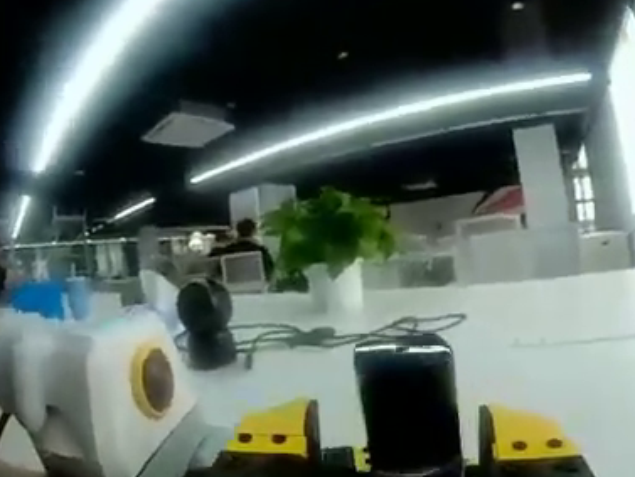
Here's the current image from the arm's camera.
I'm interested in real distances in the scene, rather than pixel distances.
the point at (396, 85)–the point at (433, 302) distance:
3.2 m
far object the point at (442, 76) vs the point at (197, 44):
the point at (442, 76)
the point at (197, 44) to the point at (608, 337) dist:
3.2 m
